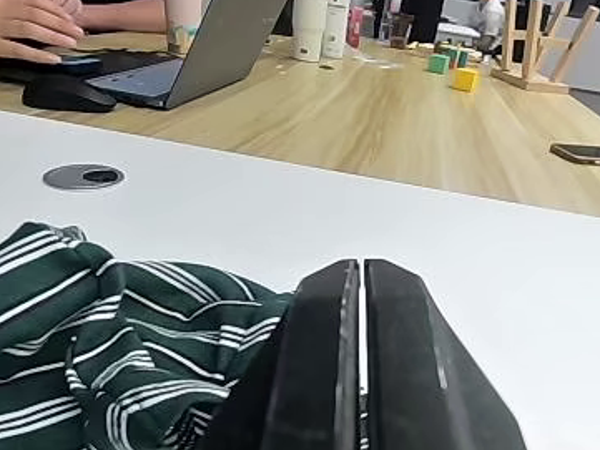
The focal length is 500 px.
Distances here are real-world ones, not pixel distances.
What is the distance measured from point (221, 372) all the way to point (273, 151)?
0.434 meters

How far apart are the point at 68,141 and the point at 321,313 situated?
518mm

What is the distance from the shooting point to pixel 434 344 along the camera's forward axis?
66 millimetres

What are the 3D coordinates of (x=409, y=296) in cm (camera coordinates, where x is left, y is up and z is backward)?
(-1.7, -1.1, -7.5)

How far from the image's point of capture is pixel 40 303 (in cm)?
18.2

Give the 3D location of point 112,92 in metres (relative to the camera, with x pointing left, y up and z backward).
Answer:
(0.254, 0.180, -0.734)

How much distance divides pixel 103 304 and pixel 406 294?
0.153 m

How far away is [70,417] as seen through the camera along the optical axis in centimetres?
18.9

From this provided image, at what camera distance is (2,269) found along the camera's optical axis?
17.9cm

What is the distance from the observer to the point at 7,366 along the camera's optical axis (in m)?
0.193

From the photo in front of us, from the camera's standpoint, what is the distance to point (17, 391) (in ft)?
0.625

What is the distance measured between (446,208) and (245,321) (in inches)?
11.68

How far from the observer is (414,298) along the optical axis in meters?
0.075

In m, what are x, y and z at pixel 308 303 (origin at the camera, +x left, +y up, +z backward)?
(-0.001, -0.012, -0.077)

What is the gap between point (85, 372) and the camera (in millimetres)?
186

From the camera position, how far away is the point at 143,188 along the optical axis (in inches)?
17.74

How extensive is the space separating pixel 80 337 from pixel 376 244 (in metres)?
0.254

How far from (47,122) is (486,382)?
59.7cm
